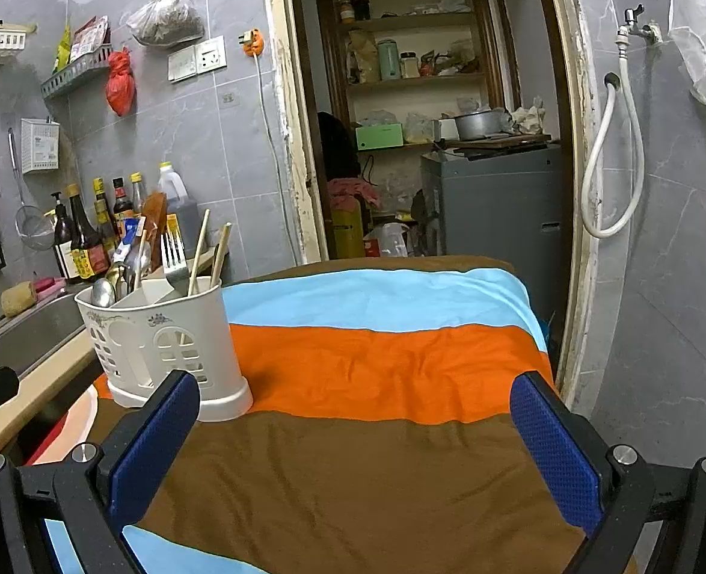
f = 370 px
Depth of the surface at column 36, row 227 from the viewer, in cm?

76.6 centimeters

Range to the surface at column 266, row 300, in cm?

53.4 centimeters

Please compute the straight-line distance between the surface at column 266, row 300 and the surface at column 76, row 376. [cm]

33.4 centimeters

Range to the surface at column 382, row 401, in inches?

13.1 inches

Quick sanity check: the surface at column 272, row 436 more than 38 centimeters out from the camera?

no

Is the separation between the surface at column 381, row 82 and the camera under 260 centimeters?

yes

